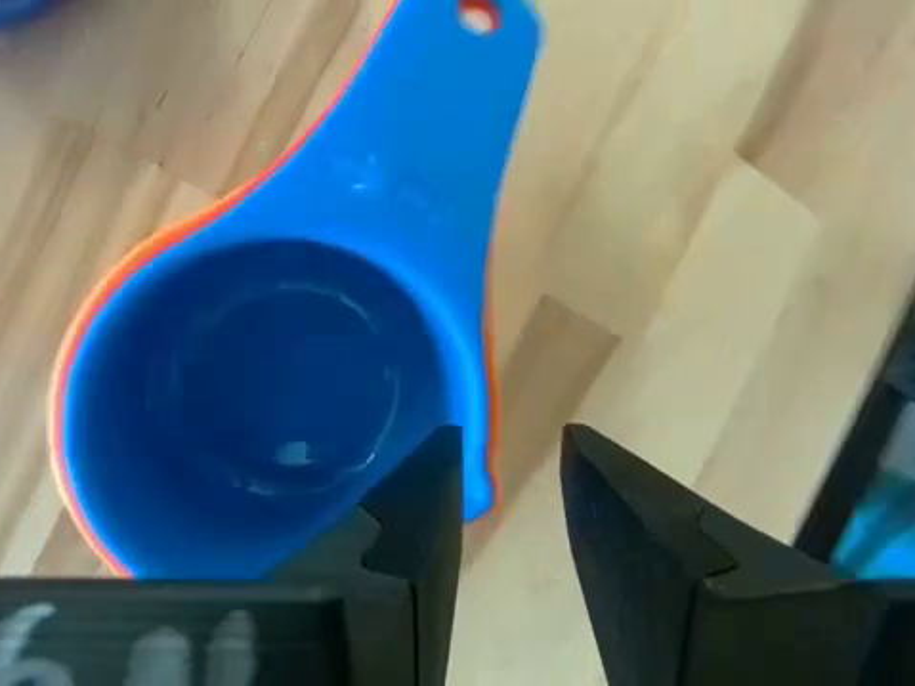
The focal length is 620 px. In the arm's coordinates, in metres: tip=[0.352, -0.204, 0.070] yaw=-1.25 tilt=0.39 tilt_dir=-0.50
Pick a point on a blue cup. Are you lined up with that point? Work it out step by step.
Blue cup: pixel (274, 352)
Where the gripper would land: (423, 389)
Error right in the picture ≈ -0.041 m
Error up in the picture ≈ 0.015 m
Picture right, in the arm's axes = (cos(yaw), sin(yaw)) = (cos(-1.25), sin(-1.25)) = (0.315, -0.949)
Picture up, in the arm's axes = (-sin(yaw), cos(yaw)) = (0.949, 0.315)
Move = error right · picture right + error up · picture up = -0.041 · (0.315, -0.949) + 0.015 · (0.949, 0.315) = (0.001, 0.044) m
Goal = tip + move = (0.352, -0.204) + (0.001, 0.044) = (0.353, -0.160) m
Distance to move = √(0.001² + 0.044²) = 0.044 m
Lined up (within 0.02 m)? 0.044 ≥ 0.02, so no
